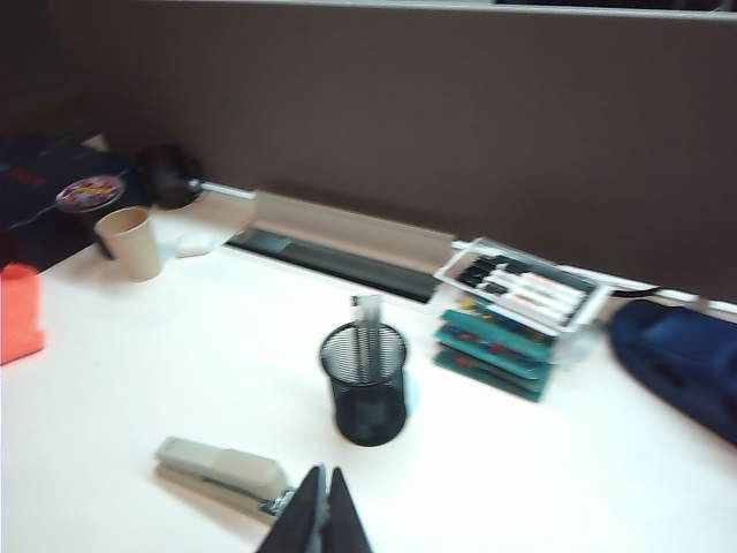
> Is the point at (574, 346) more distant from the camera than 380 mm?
Yes
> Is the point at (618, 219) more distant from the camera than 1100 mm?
No
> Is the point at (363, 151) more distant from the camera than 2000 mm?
No
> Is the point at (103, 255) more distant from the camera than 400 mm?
Yes
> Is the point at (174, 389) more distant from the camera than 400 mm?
Yes
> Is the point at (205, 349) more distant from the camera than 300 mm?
Yes
